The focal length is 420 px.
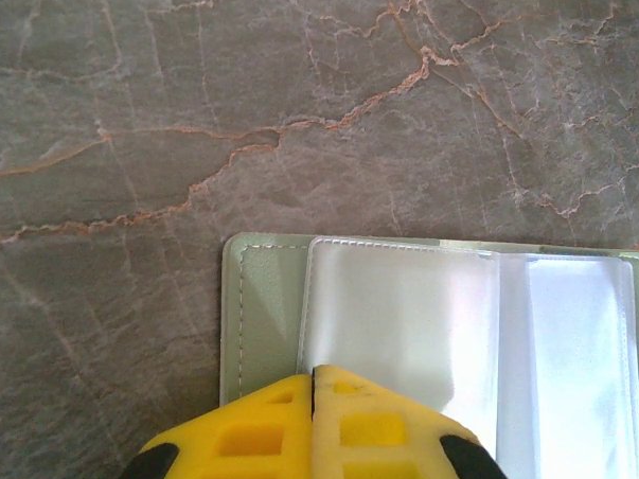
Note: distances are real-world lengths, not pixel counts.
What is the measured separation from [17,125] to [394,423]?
8.5 cm

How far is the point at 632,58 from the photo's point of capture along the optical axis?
17.2cm

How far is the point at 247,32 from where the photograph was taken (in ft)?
0.311

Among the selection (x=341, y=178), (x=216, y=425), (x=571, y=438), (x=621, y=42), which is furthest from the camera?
(x=621, y=42)

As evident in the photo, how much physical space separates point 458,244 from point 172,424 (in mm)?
87

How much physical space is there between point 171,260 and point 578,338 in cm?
13.0

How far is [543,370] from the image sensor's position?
0.426ft

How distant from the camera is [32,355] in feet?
0.242

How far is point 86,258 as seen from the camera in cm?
7.8

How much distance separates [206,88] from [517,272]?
0.103 m

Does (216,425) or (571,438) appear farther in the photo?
(571,438)

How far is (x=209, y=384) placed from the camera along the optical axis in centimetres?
8.8

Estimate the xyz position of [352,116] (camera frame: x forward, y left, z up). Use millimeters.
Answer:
(107, -8, 32)

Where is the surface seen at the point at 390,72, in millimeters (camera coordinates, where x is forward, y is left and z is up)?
(113, -19, 46)

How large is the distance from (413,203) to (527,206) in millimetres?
48

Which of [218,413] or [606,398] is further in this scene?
[606,398]

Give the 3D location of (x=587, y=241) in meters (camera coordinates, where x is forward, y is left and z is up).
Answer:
(0.152, -0.098, -0.001)

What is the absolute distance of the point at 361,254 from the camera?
4.12 inches

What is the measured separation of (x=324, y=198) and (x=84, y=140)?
0.053 metres

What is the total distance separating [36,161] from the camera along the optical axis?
7.5 centimetres

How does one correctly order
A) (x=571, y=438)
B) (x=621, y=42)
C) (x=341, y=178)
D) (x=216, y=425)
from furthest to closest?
(x=621, y=42)
(x=571, y=438)
(x=341, y=178)
(x=216, y=425)

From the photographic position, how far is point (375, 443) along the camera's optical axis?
0.238 ft

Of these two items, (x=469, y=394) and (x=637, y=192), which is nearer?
(x=469, y=394)
